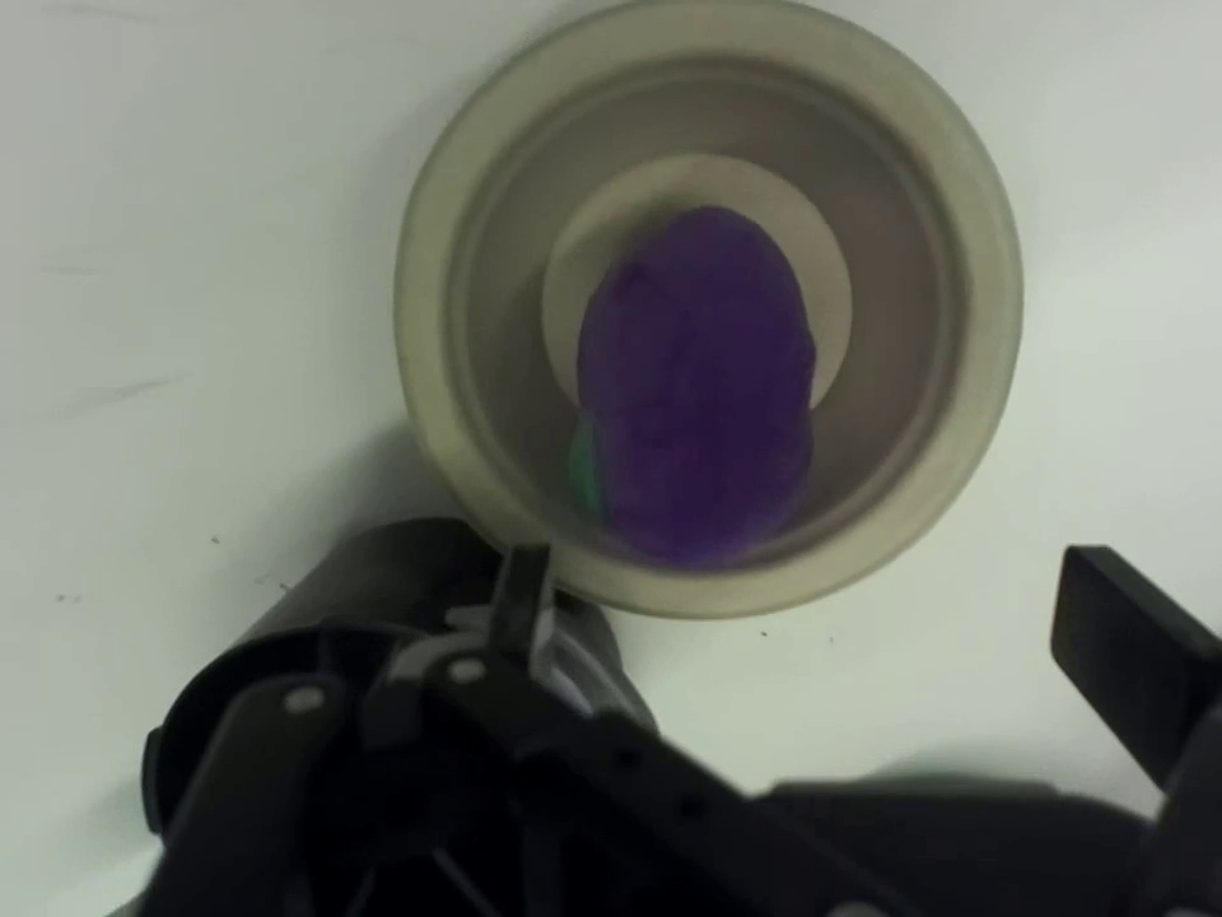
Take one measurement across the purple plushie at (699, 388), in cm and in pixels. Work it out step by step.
Actual size: about 5.2 cm
Edges: (584, 411), (813, 366)
Apparent size = sqrt((813 - 584)^2 + (411 - 366)^2) = 233 px
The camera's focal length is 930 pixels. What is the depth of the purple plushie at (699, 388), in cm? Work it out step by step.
Distance = focal length * actual size / apparent size = 930 * 5.2 / 233 = 20.8 cm
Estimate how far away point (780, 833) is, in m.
0.08
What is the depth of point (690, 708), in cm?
30.6
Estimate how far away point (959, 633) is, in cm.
29.4
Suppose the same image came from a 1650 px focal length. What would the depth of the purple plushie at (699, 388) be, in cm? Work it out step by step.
Distance = focal length * actual size / apparent size = 1650 * 5.2 / 233 = 36.8 cm
